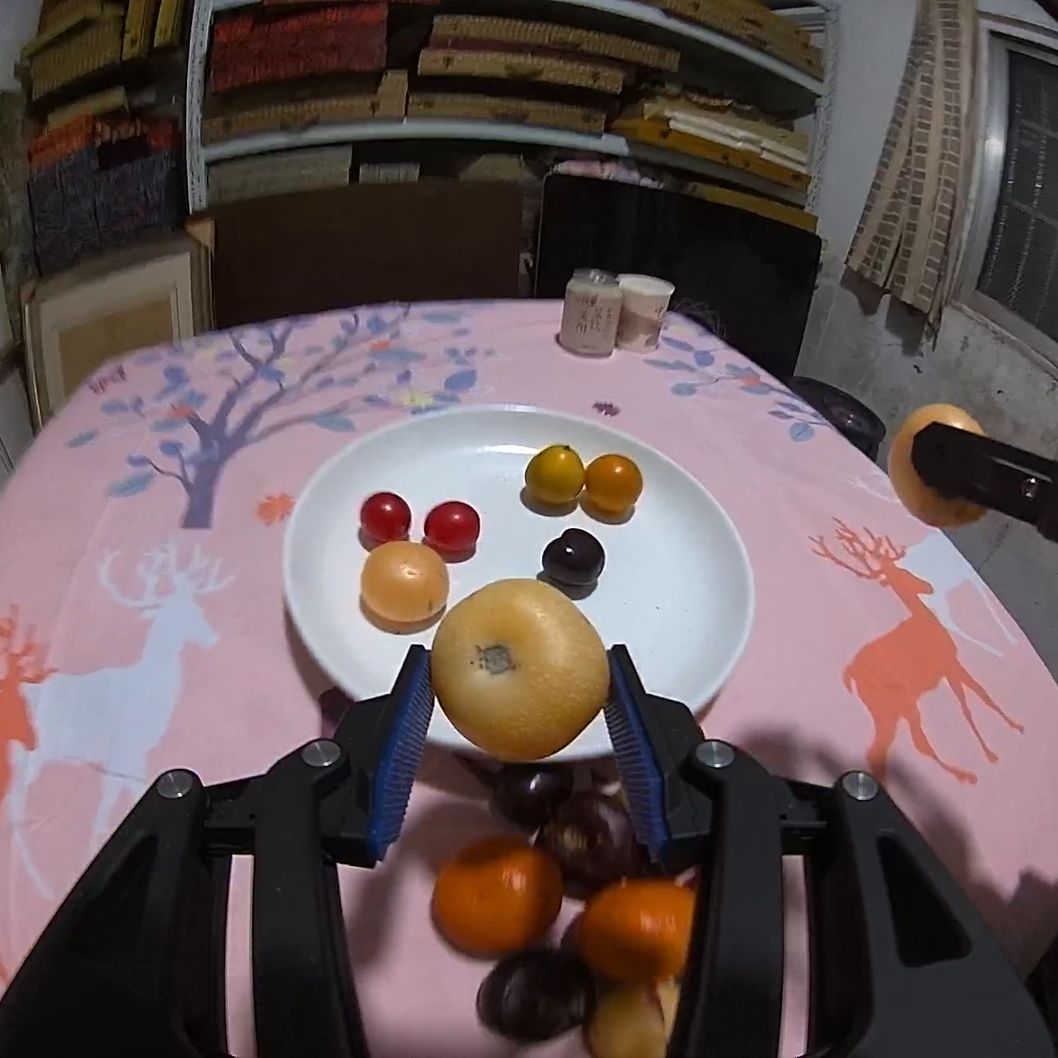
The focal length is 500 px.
[request] Sweeping your eyes right to left across the picture, which one do you see second, the pale orange fruit seen at [404, 582] or the dark plum?
[reply] the pale orange fruit
[request] In a mirror-image copy of the picture, is the pale orange fruit seen at [404, 582] farther left than the dark plum?
[reply] no
[request] If the camera's near clipping plane were pushed steadily outward, which of the round yellow pear or the pale orange fruit seen at [404, 582] would get clipped first?
[reply] the round yellow pear
